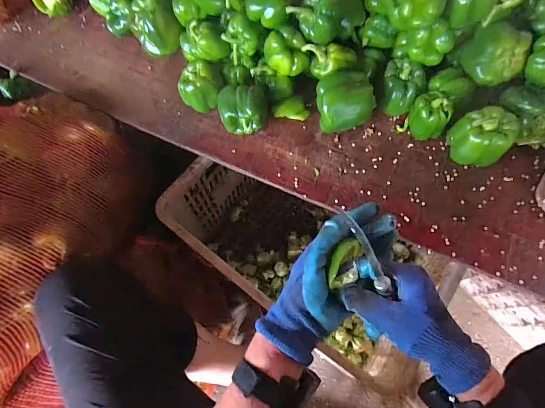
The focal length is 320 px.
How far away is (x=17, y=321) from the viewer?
0.460 metres

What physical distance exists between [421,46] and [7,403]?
84.5cm

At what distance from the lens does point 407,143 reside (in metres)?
0.548

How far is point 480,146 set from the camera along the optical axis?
1.550 ft

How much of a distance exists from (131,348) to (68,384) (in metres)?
0.094

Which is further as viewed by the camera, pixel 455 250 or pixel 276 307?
pixel 455 250

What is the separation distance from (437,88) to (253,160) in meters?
0.321

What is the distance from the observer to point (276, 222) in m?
0.891

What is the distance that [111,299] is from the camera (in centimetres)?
46.9

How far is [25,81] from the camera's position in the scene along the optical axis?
2.235 ft

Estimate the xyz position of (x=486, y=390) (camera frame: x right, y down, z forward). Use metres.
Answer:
(0.184, 0.161, 0.280)

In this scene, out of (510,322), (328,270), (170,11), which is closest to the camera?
(328,270)

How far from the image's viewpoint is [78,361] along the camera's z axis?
387mm

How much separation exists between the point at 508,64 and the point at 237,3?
43.2cm

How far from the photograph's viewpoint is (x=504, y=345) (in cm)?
73.0

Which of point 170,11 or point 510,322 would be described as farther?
point 510,322

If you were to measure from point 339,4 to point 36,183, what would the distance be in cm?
56.7

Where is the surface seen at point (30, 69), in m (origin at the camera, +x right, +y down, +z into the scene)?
(-0.504, -0.281, 0.676)

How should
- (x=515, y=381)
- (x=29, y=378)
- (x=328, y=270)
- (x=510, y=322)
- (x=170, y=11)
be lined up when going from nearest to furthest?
(x=328, y=270)
(x=515, y=381)
(x=29, y=378)
(x=170, y=11)
(x=510, y=322)

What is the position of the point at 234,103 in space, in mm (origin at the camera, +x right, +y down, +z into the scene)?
(-63, -165, 534)

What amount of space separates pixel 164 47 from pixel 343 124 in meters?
0.397

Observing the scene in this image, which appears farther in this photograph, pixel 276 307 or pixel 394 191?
pixel 394 191

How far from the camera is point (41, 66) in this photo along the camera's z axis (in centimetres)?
67.6
